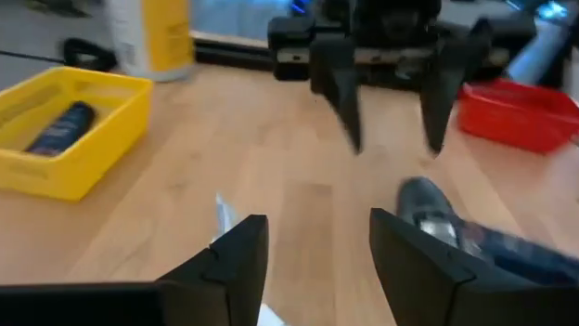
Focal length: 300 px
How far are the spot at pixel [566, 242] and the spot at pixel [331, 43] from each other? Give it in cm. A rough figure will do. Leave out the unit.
29
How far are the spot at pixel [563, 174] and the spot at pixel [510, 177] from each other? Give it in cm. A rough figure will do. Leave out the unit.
9
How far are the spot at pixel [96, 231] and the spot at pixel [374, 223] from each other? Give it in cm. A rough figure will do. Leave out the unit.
23
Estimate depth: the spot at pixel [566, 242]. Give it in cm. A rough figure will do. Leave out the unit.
28
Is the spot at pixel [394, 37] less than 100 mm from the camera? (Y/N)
N.
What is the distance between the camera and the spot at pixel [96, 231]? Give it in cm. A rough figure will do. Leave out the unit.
24
